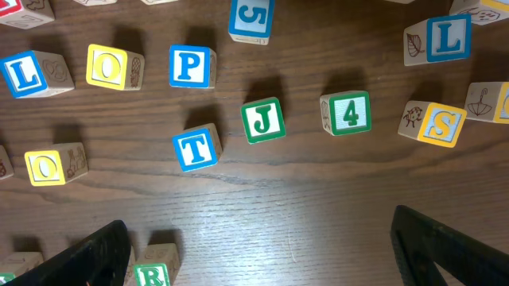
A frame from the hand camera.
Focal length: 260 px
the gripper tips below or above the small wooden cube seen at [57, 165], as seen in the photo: below
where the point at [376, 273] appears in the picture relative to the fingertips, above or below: below
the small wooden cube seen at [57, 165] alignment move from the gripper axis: left: 16.0 cm, down: 3.4 cm
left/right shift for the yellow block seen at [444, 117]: right: 14.3 cm
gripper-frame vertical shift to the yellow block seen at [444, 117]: up: 0.8 cm
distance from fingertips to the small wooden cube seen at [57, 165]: 19.7 cm
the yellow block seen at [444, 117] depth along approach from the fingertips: 11.0 cm
